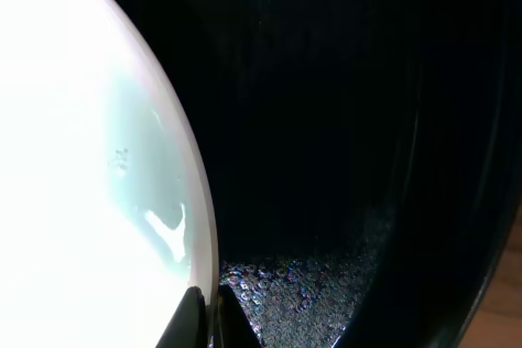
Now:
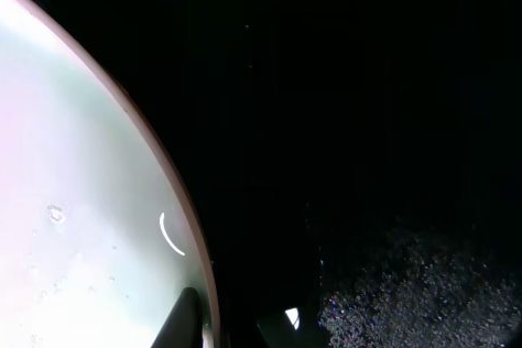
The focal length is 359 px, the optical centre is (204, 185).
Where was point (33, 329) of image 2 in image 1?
out of view
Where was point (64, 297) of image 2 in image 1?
out of view
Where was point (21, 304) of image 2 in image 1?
out of view
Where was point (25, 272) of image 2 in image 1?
out of view
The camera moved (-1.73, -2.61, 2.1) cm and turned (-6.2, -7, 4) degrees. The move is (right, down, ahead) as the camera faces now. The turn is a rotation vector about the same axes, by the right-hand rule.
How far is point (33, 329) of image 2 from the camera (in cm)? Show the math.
Match in image 1: out of view, so can't triangulate
Estimated depth ≈ 12.4 cm
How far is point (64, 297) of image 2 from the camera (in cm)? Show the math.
Match in image 1: out of view, so can't triangulate
Estimated depth ≈ 11.7 cm
